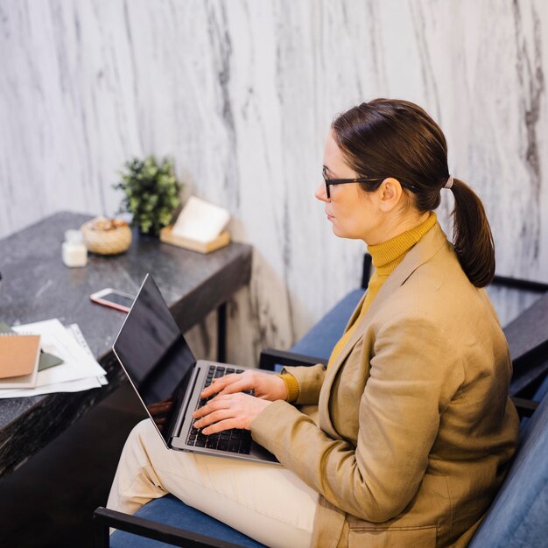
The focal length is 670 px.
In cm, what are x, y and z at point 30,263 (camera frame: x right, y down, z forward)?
(-77, -3, 211)

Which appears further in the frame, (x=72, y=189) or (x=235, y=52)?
(x=72, y=189)

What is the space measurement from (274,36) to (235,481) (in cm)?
140

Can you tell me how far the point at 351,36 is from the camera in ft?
6.57

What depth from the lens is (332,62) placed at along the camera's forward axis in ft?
6.73

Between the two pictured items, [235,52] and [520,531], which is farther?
[235,52]

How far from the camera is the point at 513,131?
1917 mm

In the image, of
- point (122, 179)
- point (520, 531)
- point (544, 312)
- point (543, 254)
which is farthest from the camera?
point (122, 179)

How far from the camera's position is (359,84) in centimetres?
204

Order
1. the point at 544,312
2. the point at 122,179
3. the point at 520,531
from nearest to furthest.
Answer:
the point at 520,531, the point at 544,312, the point at 122,179

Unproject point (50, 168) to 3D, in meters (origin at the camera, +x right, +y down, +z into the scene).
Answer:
(-0.87, -0.41, 2.61)

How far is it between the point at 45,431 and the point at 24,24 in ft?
5.26

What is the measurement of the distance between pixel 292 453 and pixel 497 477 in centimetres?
38

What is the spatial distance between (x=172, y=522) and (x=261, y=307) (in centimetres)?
127

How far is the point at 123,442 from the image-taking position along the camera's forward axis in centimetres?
222

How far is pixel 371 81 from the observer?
6.64 feet

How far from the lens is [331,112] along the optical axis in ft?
6.90

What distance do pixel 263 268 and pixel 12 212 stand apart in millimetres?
1123

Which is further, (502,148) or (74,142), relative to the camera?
(74,142)

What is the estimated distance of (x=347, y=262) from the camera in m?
2.27

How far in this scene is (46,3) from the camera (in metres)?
2.34

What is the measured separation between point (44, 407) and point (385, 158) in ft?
2.91

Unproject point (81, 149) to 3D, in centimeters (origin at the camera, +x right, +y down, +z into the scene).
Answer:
(-72, -47, 252)
